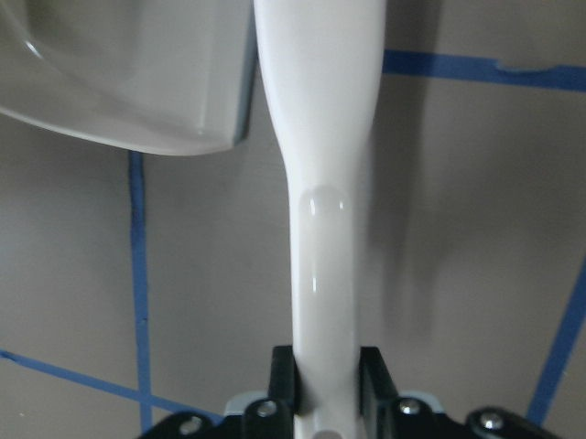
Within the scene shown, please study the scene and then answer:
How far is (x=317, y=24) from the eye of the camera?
5.47 inches

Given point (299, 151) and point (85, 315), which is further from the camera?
point (85, 315)

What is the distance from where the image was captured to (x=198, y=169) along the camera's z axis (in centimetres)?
24.0

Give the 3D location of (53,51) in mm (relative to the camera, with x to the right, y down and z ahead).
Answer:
(-135, -91, 233)

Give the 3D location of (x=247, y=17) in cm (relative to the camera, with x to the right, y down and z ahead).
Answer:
(-2.4, -9.6, 20.3)

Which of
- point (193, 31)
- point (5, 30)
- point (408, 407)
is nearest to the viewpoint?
point (408, 407)

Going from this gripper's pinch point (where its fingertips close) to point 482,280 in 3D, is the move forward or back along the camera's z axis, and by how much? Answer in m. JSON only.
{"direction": "forward", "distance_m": 0.058}

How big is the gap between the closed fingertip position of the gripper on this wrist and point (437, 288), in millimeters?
94

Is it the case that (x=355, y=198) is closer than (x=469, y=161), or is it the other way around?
(x=355, y=198)

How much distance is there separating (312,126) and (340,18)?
3.6 centimetres

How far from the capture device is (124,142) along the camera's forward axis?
0.738 ft

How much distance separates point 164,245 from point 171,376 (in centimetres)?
10.2

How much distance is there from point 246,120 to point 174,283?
0.120 metres

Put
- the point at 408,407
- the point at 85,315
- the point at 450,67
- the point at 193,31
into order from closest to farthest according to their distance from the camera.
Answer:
the point at 408,407
the point at 450,67
the point at 193,31
the point at 85,315

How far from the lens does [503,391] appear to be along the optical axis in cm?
23.4

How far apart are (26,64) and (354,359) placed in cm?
23.7

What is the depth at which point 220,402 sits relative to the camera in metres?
0.294

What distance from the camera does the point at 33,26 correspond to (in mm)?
232

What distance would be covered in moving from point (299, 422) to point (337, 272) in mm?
53

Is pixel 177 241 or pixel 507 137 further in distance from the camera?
pixel 177 241

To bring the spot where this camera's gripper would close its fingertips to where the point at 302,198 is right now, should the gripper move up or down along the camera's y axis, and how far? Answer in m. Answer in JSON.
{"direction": "up", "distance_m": 0.066}

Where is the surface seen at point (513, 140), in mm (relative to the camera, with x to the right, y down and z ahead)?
(97, -35, 191)

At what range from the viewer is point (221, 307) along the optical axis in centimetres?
27.1

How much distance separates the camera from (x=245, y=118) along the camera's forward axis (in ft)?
0.728

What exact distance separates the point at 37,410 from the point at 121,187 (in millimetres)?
231

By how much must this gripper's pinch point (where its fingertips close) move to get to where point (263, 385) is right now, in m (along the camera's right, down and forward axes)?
(-0.034, 0.051, 0.118)

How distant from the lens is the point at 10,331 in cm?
33.1
